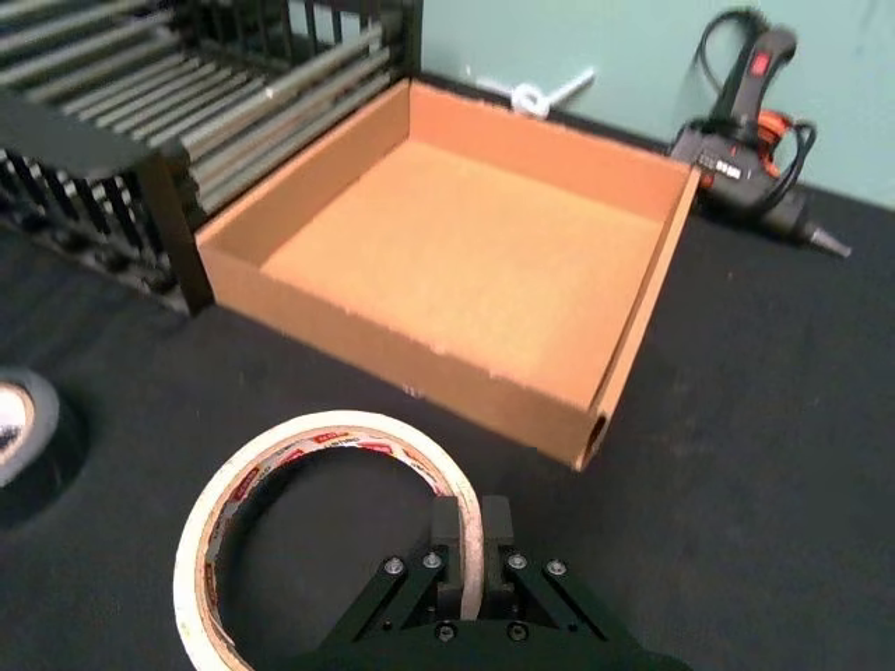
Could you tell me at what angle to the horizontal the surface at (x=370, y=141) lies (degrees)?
90°
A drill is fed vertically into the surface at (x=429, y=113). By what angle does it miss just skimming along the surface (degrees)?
2°
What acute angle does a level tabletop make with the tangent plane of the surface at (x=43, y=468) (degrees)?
89°
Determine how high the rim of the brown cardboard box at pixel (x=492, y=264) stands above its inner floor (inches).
1.5 inches
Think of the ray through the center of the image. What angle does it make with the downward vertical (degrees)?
42°
